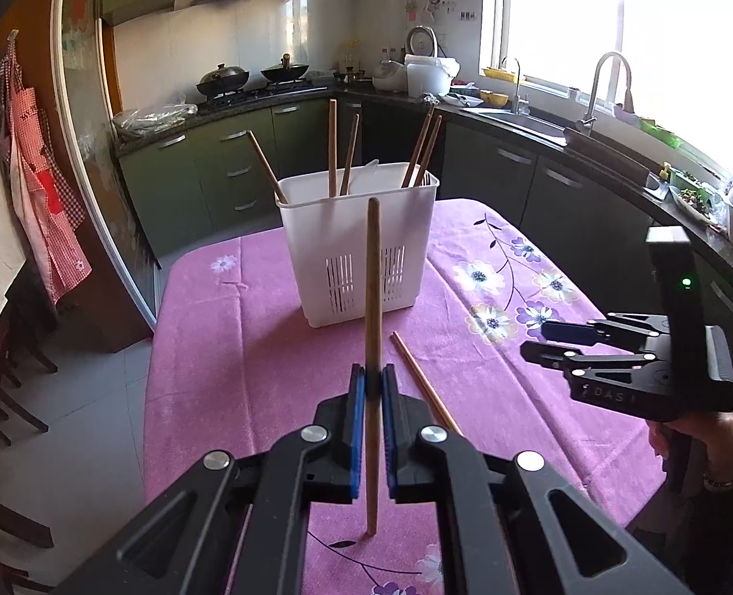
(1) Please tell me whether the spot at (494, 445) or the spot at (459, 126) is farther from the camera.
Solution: the spot at (459, 126)
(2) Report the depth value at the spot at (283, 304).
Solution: approximately 0.376 metres
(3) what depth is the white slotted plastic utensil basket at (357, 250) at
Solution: approximately 0.284 metres
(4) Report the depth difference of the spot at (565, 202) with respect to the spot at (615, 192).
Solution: approximately 0.159 metres
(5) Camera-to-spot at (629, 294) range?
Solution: approximately 0.656 metres
